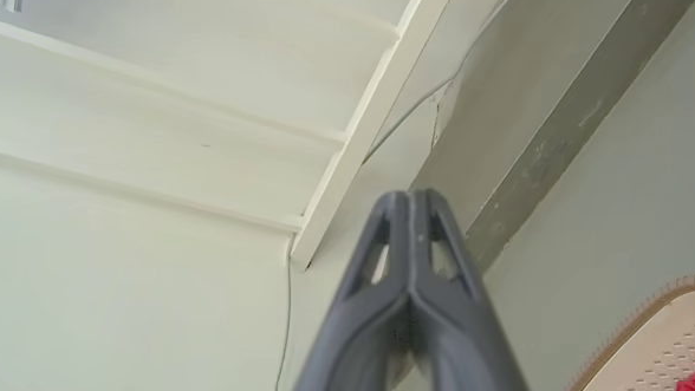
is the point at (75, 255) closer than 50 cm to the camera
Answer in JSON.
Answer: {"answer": false}
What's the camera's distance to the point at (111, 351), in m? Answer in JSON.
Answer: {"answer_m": 0.945}
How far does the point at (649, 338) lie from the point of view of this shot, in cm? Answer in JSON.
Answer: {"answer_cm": 42.9}
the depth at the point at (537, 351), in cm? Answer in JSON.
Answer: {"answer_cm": 72.2}
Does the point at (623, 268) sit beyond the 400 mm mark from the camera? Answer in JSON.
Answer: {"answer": true}
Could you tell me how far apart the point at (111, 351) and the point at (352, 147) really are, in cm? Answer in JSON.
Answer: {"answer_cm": 49.7}
